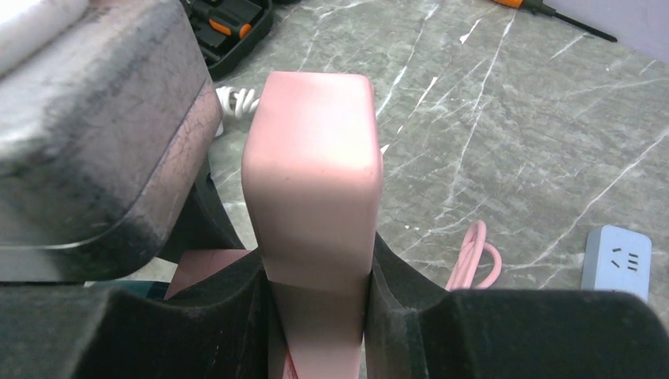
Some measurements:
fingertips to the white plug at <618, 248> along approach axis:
8.3 centimetres.
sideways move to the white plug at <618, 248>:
27.0 centimetres to the right.
